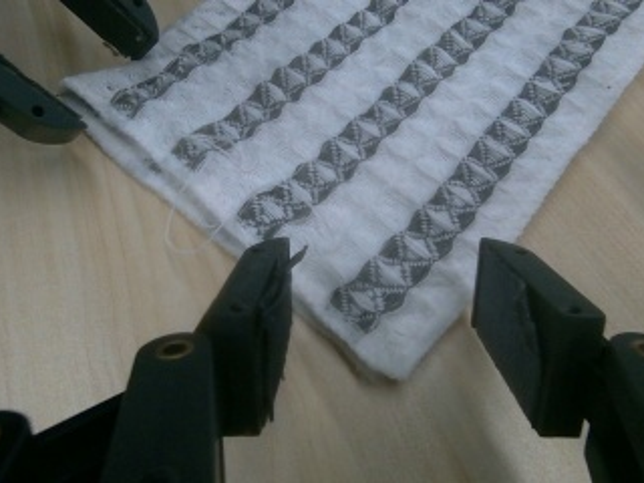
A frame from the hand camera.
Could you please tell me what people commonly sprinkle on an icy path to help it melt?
Salt
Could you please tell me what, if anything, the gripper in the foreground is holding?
The gripper doesn't appear to be holding anything; its jaws are open on either side of a corner of the fabric.
The surface at (x=47, y=73) and the surface at (x=236, y=373): which is further from the camera?
The surface at (x=47, y=73)
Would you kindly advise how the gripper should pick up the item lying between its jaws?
Close the jaws gently on the near corner and lift slowly, taking care not to snag the loose thread.
For the log: distance between the surface at (x=383, y=23) and the surface at (x=236, y=373)? No need to be exact.
Roughly 14 centimeters
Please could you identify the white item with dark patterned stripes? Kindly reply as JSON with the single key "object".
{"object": "towel"}
What is the direct line distance between the towel at (x=391, y=333) and the surface at (x=105, y=141)? No need to be exact.
Roughly 11 centimeters
